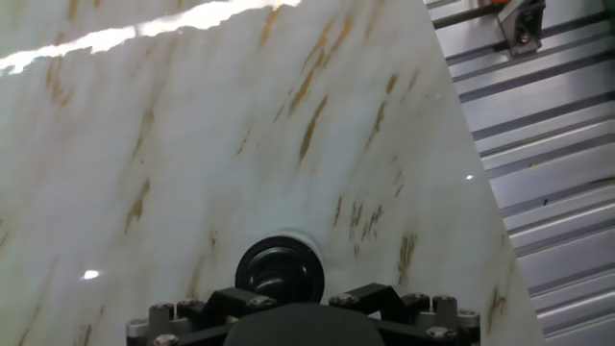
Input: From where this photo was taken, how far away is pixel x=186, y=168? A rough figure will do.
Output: It's roughly 43 cm from the lens.
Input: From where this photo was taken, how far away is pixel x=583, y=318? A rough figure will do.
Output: It's roughly 42 cm from the lens.
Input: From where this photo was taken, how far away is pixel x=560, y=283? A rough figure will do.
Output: It's roughly 42 cm from the lens.
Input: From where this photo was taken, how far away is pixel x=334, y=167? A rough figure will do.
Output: It's roughly 43 cm from the lens.
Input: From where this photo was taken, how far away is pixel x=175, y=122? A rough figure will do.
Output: It's roughly 43 cm from the lens.
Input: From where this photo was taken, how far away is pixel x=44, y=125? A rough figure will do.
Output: It's roughly 44 cm from the lens.
